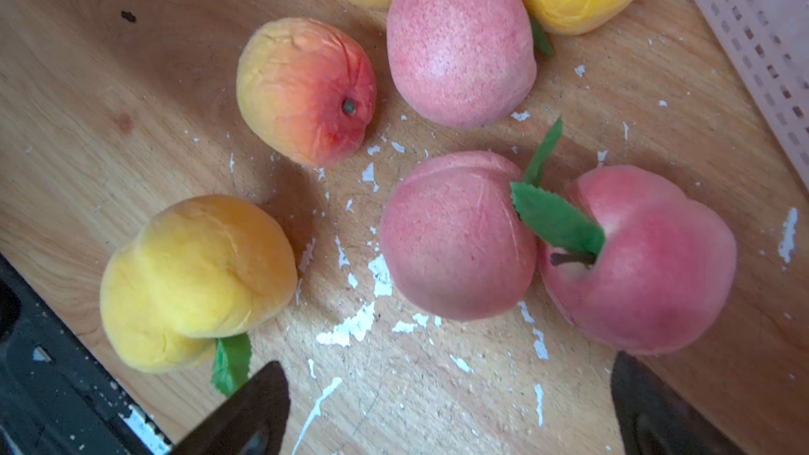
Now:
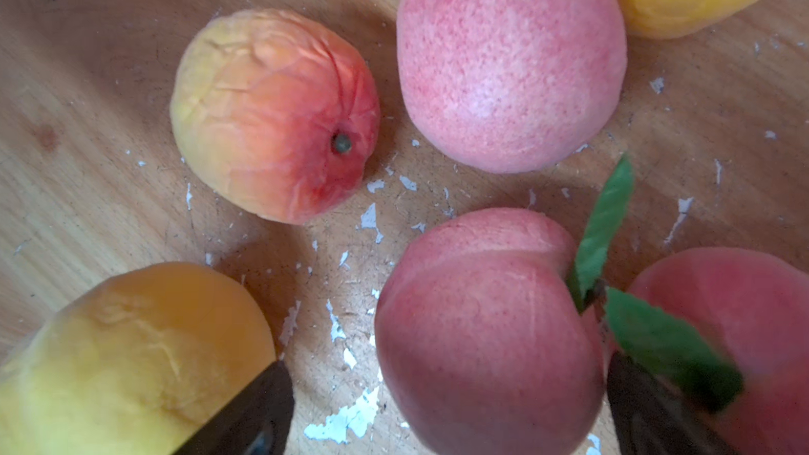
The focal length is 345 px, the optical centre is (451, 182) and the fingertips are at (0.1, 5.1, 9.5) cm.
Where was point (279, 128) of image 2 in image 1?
[309, 87]
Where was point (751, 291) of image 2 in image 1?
[608, 181]
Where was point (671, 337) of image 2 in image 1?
[557, 211]
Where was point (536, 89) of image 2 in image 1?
[470, 55]
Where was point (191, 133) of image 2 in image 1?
[251, 93]
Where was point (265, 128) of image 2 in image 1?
[300, 87]
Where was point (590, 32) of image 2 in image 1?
[501, 19]
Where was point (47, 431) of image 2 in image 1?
[154, 279]
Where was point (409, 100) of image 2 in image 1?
[395, 72]
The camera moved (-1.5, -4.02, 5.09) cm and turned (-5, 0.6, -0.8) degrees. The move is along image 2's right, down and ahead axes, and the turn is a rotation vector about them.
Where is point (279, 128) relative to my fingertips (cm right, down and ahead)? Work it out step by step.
Same point in image 1: (309, 87)
Lens distortion: small, but non-square pixels can throw off triangulation
Depth ~ 10.3 cm
Right of the camera = (x - centre x) * depth / focal length = (279 - 451) * 10.3 / 345 = -5.1 cm
Down from the camera = (y - centre y) * depth / focal length = (128 - 182) * 10.3 / 345 = -1.6 cm
From the fingertips = (right, down, depth) - fingertips = (-5.1, -1.6, 10.3) - (0.1, 5.1, 9.5) = (-5.2, -6.7, 0.8) cm
Between the fingers? no
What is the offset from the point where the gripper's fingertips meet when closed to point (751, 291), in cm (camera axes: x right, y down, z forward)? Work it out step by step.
Same point in image 1: (608, 181)
Lens distortion: small
Without the rotation = (608, 181) rotated by (5, -0.6, 0.8) degrees = (604, 153)
Disparity in x = 604 - 751 = -147 px
Pixels from centre = 604 - 451 = 153 px
Depth = (focal length * move right - pixels from centre * move ahead) / disparity = (345 * (-1.5) - 153 * 5.09) / (-147) = (-517.5 - 778.77) / (-147) = -1296.27 / (-147) = 8.8 cm
Right of the camera ~ 7.7 cm
Down from the camera ~ 2.6 cm
From the fingertips = (right, down, depth) - fingertips = (7.7, 2.6, 8.8) - (0.1, 5.1, 9.5) = (7.6, -2.5, -0.7) cm
Between the fingers? no
